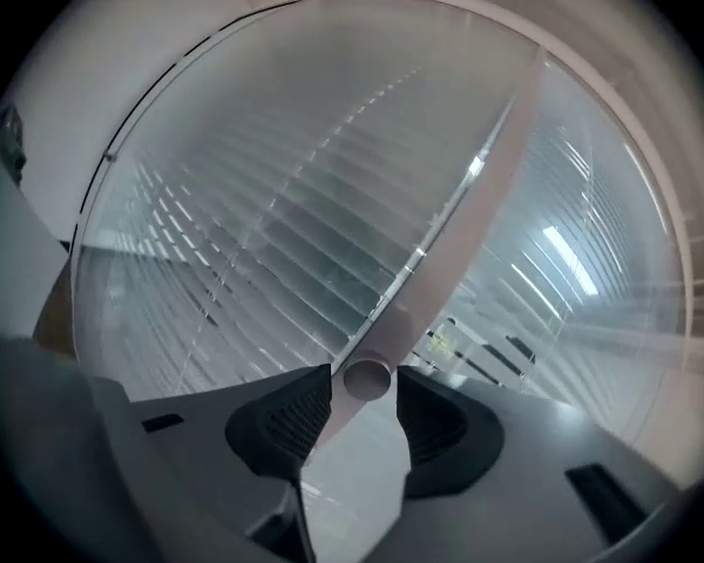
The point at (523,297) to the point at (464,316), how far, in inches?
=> Approximately 2.2 in.
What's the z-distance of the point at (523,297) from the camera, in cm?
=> Around 10.5 cm.
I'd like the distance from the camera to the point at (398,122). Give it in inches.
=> Looks like 4.8 in.
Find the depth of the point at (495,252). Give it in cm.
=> Its depth is about 10.8 cm.
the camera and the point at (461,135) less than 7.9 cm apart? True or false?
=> False
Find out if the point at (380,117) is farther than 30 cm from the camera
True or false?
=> False
